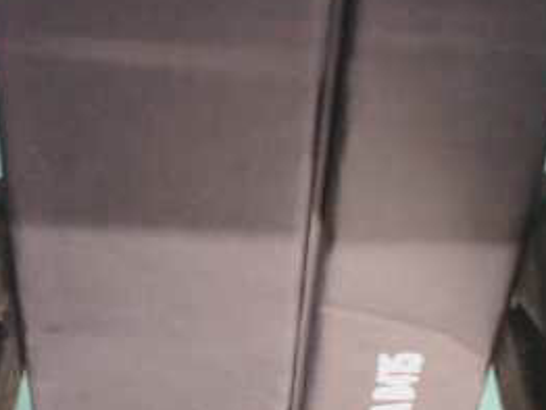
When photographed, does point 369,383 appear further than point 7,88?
Yes

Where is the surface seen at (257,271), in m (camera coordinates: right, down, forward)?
(-0.001, 0.006, 0.127)

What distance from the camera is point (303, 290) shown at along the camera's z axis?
0.426 feet

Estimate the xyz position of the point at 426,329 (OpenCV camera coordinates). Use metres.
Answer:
(0.015, 0.012, 0.134)

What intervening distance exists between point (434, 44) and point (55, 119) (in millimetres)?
32

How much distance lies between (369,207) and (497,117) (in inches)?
0.59

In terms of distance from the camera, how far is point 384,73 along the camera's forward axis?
0.358 ft

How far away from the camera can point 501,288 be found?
13.0 cm

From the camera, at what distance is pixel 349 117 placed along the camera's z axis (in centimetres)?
11.3

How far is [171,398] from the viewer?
0.465 feet

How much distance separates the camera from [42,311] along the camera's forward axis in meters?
0.132

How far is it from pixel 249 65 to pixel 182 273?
0.027 m

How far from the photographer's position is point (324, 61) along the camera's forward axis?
0.108 m

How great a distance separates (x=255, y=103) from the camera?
0.364 ft

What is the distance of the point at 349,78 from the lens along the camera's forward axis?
109 mm

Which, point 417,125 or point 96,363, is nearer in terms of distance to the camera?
point 417,125

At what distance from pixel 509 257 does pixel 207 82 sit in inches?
1.42

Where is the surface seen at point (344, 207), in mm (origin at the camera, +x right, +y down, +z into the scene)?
(6, 0, 121)

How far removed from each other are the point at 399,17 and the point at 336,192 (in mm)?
20

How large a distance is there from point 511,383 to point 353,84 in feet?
0.146
